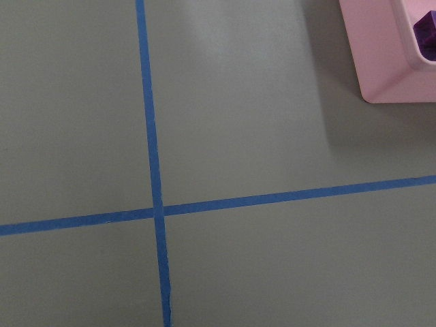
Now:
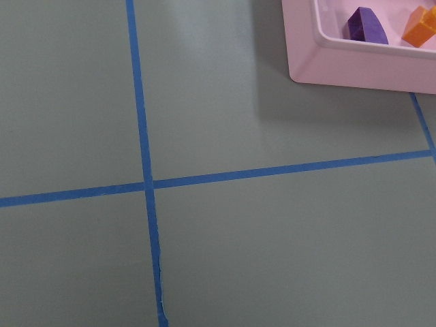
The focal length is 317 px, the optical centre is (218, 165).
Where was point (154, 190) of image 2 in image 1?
[165, 217]
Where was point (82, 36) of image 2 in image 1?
[87, 40]
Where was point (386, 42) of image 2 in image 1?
out of view
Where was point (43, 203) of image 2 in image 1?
[39, 232]
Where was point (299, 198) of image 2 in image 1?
[329, 227]
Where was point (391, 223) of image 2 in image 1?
[433, 256]
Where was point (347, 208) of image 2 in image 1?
[383, 239]
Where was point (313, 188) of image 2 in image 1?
[344, 215]
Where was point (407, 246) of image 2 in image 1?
out of view
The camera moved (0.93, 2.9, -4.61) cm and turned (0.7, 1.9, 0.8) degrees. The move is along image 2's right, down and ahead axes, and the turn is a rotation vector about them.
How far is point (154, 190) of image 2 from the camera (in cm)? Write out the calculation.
Match in image 1: (165, 217)
Lens distortion: small
Corrected for the turn = (165, 217) rotated by (-0.7, -1.9, -0.8) degrees = (155, 222)
Shift in y = 222 - 190 = 32 px
Pixels from centre = 222 - 165 = 57 px
Depth = (focal length * move down - pixels from centre * move ahead) / shift = (317 * 2.9 - 57 * (-4.61)) / 32 = (919.3 - (-262.77)) / 32 = 1182.07 / 32 = 36.9 cm
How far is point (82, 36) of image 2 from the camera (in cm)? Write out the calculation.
Match in image 1: (87, 40)
Lens distortion: small
Corrected for the turn = (87, 40) rotated by (-0.7, -1.9, -0.8) degrees = (73, 45)
Shift in x = 73 - 82 = -9 px, too small to triangulate
Depth ~ 40.3 cm
